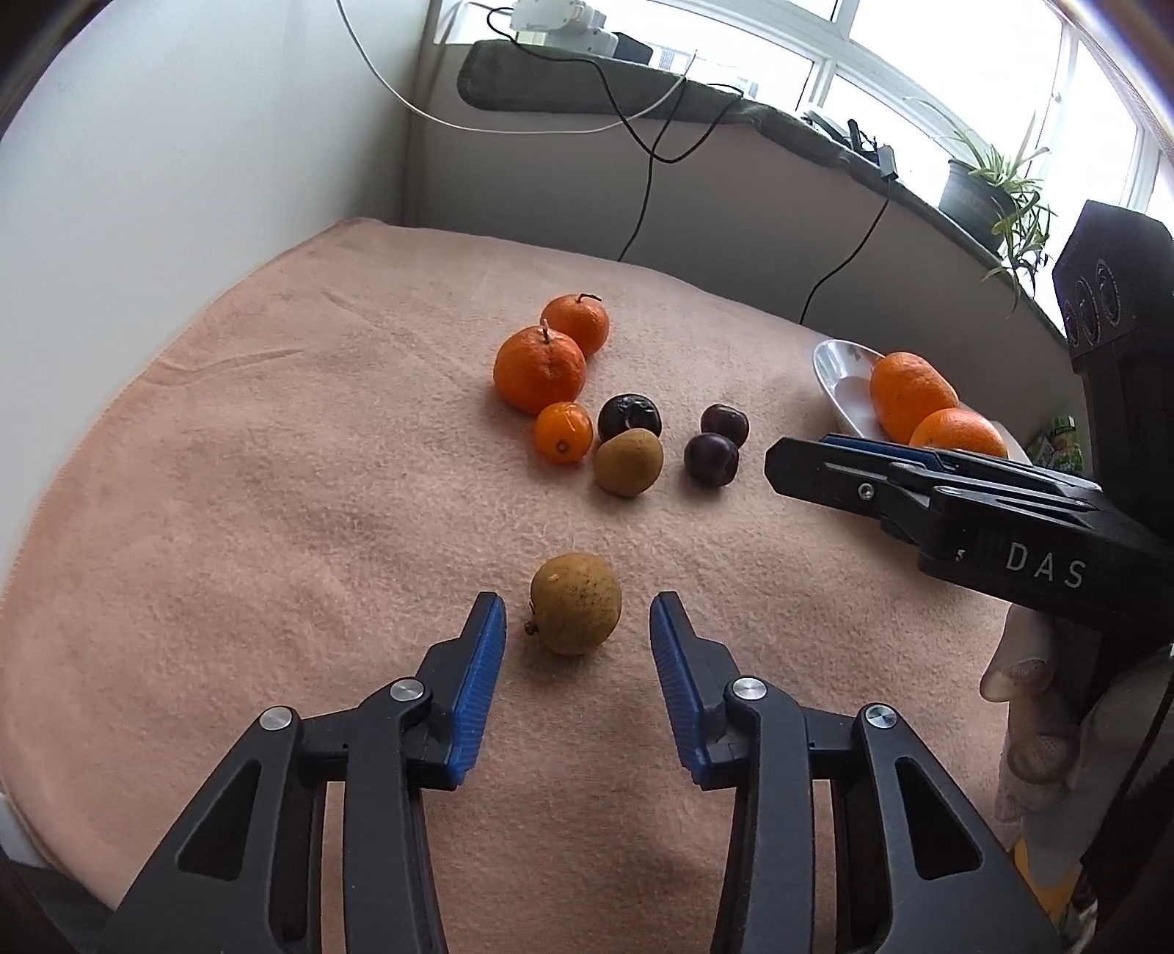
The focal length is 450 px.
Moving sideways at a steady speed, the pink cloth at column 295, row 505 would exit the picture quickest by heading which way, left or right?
left
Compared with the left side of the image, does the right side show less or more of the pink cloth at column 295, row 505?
less
